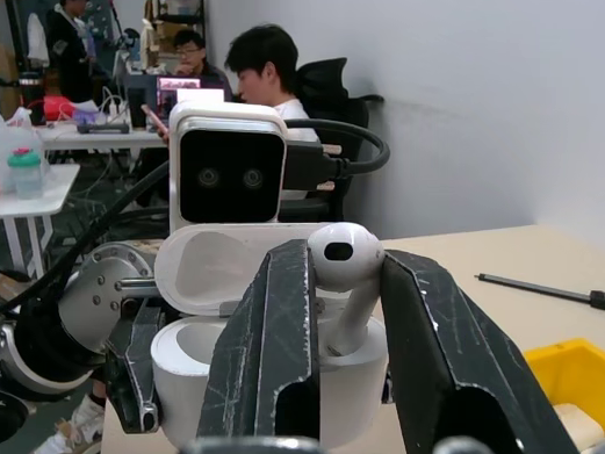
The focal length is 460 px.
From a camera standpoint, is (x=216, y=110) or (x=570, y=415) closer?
(x=216, y=110)

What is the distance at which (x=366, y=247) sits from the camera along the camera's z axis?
0.097m

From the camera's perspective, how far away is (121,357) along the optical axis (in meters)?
0.136

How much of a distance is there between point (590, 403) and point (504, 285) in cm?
27.9

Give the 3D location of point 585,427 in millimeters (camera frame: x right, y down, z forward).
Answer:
(237, 169, 376)

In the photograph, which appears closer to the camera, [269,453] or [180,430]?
[269,453]

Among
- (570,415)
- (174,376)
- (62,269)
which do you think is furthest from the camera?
(570,415)

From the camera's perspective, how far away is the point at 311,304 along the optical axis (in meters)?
0.070

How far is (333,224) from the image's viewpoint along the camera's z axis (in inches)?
4.00

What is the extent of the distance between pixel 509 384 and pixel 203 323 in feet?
0.308

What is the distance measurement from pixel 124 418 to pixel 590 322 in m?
0.614

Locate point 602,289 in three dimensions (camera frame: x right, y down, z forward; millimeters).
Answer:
(433, 91, 652)

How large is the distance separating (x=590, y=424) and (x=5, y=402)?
0.447 m

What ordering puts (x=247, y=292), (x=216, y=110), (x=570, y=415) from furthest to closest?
(x=570, y=415) > (x=216, y=110) > (x=247, y=292)

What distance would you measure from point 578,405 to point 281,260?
1.416 ft

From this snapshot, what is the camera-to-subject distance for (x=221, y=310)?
0.140 m

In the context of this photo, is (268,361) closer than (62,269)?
Yes

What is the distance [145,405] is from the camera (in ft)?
0.378

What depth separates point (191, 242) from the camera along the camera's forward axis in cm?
14.7

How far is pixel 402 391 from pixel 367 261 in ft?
0.096

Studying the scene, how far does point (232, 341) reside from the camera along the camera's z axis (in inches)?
2.57

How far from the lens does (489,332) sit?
67 mm

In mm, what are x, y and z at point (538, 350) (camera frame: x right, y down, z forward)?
(207, 108, 397)
